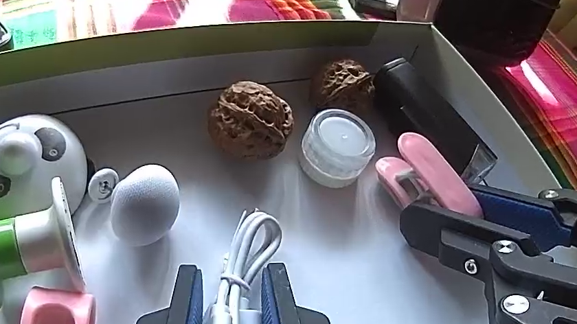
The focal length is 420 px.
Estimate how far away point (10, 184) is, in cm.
11.9
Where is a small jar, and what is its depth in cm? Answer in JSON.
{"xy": [338, 144], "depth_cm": 15.3}
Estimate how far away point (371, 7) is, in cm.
26.2
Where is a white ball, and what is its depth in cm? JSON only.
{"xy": [147, 196], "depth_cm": 12.0}
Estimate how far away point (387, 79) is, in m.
0.173
